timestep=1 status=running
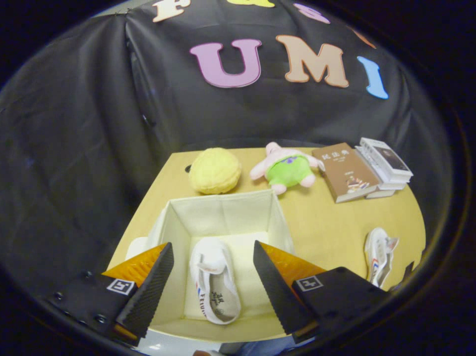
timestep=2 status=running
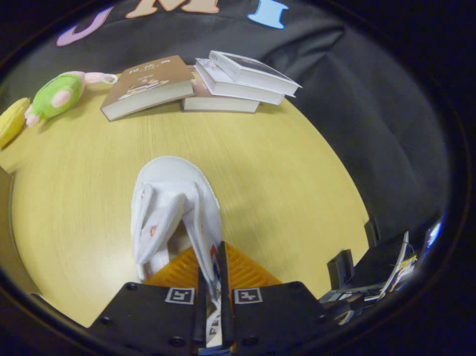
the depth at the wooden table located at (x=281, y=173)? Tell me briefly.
27 centimetres or so.
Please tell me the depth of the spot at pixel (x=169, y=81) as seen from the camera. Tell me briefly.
I'd say 21 centimetres.
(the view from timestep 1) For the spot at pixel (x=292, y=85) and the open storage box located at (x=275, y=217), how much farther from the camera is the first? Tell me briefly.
Roughly 35 centimetres farther from the camera.
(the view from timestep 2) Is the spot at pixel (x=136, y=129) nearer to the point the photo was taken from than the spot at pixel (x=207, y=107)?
Yes.
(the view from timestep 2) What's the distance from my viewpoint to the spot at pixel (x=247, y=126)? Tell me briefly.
31 centimetres, roughly.
